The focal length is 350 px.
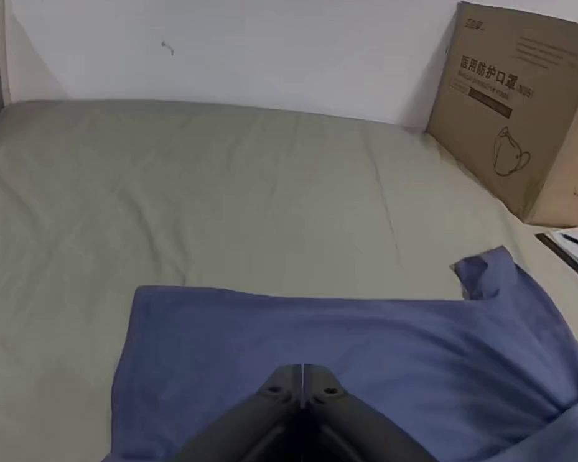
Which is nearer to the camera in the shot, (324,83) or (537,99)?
(537,99)

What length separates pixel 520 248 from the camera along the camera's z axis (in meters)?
0.63

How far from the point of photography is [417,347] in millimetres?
394

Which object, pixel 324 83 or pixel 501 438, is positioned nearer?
pixel 501 438

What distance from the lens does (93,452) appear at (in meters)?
0.24

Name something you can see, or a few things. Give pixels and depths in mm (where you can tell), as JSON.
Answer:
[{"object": "blue shirt", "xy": [328, 357]}, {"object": "bed", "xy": [71, 253], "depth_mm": 431}]

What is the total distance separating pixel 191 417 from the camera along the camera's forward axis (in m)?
0.29

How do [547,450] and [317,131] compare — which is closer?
[547,450]

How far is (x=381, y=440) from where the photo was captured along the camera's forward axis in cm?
6.4

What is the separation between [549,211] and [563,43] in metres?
0.41

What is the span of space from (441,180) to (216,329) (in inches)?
27.27

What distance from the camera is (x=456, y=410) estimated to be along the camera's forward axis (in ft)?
1.07

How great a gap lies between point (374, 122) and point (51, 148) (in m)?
0.97

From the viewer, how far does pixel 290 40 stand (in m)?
0.99

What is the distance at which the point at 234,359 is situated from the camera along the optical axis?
0.35 metres

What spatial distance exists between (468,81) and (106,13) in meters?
1.15

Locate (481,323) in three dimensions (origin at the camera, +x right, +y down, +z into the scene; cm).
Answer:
(26.5, 13.2, 43.4)

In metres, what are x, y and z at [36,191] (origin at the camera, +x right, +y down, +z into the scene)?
(-0.454, -0.065, 0.529)
